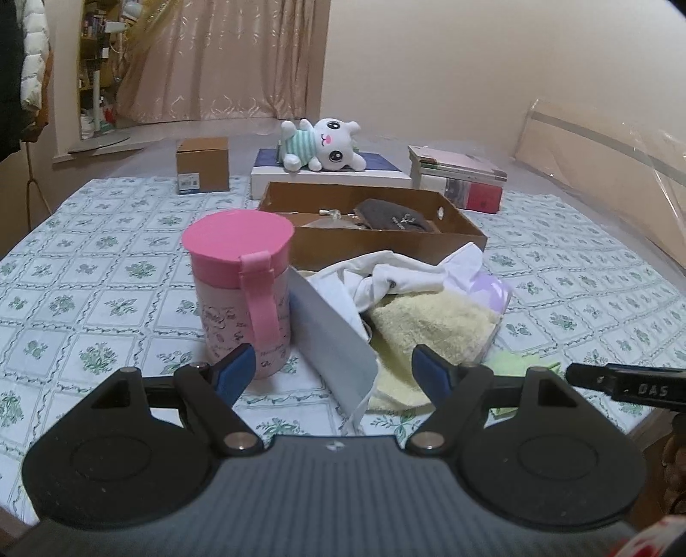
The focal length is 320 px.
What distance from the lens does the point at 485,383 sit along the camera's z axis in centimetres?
8.2

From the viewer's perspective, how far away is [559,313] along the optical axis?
1.307ft

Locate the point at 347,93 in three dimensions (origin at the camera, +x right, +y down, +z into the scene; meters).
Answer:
(0.061, -0.849, 1.356)

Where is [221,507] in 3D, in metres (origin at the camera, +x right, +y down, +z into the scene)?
(-0.019, 0.039, 0.040)

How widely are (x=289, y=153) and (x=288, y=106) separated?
1.56 metres

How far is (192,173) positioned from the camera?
644 millimetres

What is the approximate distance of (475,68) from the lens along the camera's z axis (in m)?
1.35

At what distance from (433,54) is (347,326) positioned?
163.3cm

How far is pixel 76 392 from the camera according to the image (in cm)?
22.0

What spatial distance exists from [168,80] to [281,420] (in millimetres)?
2323

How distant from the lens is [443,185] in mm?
716

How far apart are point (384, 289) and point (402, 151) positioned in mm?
1090

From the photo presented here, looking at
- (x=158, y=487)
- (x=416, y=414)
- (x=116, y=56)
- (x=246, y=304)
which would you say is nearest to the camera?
(x=158, y=487)

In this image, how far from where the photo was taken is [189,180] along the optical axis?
649 millimetres

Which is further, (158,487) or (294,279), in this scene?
(294,279)

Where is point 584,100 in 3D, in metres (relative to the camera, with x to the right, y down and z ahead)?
(1.308, -0.891, 1.098)

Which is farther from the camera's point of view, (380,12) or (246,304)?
(380,12)

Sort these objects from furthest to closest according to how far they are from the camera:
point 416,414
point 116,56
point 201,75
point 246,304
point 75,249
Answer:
point 201,75
point 116,56
point 75,249
point 416,414
point 246,304

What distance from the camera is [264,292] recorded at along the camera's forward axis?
0.749 ft

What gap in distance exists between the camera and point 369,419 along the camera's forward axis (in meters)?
0.26

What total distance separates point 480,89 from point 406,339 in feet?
5.66

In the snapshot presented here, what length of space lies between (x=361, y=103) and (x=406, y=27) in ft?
1.58

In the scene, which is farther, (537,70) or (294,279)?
(537,70)
